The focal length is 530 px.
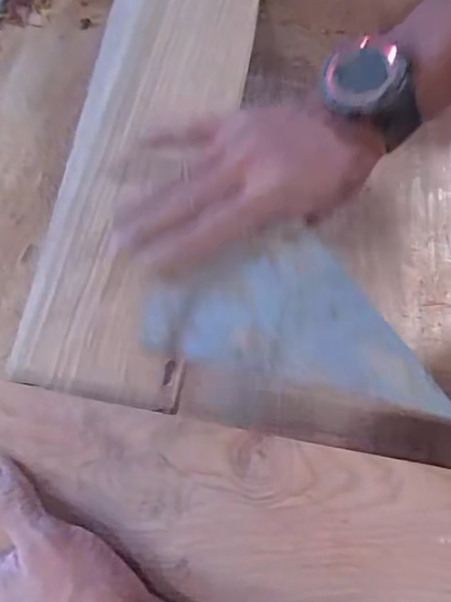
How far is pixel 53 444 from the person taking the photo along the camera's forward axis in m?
0.328

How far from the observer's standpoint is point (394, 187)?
0.454 metres

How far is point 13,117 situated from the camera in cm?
49.0

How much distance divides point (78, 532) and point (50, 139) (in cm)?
33.8

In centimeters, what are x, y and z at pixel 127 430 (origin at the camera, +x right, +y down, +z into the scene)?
(-5.9, 7.8, 32.8)

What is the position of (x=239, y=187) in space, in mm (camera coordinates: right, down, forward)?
(8, -67, 312)

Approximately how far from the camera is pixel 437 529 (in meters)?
0.307

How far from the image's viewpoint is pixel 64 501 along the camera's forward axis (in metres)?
0.323

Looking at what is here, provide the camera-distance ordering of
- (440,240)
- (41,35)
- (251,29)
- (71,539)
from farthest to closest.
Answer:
(41,35) → (440,240) → (251,29) → (71,539)

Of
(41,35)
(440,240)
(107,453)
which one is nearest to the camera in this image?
(107,453)

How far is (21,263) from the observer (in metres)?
0.458

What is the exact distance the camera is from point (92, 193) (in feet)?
1.216

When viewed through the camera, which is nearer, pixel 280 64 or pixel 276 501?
pixel 276 501

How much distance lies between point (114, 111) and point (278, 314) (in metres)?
0.203

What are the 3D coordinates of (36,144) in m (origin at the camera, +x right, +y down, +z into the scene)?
(-0.171, -0.142, 0.481)

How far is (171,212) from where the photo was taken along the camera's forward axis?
1.048 feet

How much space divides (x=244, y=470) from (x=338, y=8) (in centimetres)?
35.7

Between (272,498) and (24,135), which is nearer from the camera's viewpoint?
(272,498)

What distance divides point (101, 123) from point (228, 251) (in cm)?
15.5

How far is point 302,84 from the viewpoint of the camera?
49.0 centimetres

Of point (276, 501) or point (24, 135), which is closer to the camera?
point (276, 501)

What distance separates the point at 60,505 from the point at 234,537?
10.4 centimetres

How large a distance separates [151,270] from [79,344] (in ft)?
0.266
